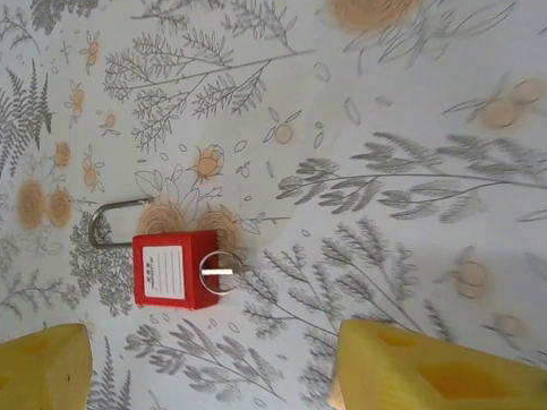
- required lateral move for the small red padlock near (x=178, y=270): left
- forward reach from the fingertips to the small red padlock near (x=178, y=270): 11.4 cm
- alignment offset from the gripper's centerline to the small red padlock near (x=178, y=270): left: 1.5 cm / down: 6.7 cm
